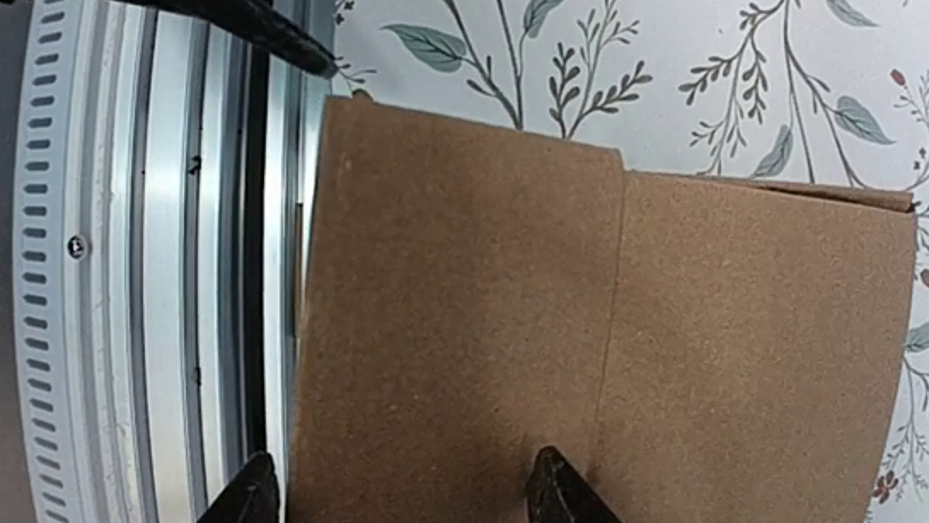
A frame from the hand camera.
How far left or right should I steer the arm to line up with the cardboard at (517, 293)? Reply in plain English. Approximately 20 millimetres to the right.
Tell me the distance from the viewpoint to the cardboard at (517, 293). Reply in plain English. 97 millimetres or so.
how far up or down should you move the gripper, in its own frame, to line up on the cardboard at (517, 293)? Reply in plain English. The cardboard at (517, 293) is 28 millimetres up.
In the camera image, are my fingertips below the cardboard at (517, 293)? Yes.
